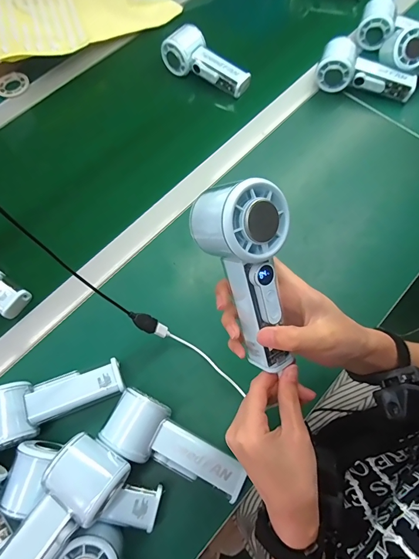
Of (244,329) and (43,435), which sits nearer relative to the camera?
(244,329)

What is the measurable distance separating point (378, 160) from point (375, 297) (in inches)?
8.80

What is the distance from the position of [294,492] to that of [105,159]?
0.815 m

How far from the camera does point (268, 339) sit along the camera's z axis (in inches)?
10.18

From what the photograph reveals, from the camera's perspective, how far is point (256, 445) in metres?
0.254

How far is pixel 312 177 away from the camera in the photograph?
0.515 meters

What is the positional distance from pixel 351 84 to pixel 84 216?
2.200 ft

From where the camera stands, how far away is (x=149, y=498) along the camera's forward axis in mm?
339

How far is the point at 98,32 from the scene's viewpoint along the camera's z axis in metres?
0.605

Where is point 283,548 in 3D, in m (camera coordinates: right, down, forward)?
(0.061, 0.220, 0.278)

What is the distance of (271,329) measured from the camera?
0.852ft

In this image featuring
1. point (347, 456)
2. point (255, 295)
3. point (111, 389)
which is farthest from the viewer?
point (347, 456)

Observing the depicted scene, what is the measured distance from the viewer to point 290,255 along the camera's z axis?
469 millimetres

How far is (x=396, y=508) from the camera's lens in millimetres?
285

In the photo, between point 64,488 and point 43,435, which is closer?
point 64,488

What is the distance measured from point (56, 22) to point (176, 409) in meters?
0.666

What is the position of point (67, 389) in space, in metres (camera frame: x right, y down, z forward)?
(-0.157, 0.121, 0.375)

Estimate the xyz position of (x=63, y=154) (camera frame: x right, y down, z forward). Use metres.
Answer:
(-0.342, -0.294, 0.799)

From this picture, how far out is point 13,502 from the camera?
12.60 inches

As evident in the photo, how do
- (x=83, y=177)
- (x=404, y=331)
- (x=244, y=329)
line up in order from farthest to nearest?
(x=404, y=331) > (x=83, y=177) > (x=244, y=329)

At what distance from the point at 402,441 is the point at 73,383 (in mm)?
395

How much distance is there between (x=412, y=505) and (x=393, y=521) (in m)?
0.019

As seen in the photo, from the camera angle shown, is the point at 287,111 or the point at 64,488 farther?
the point at 287,111
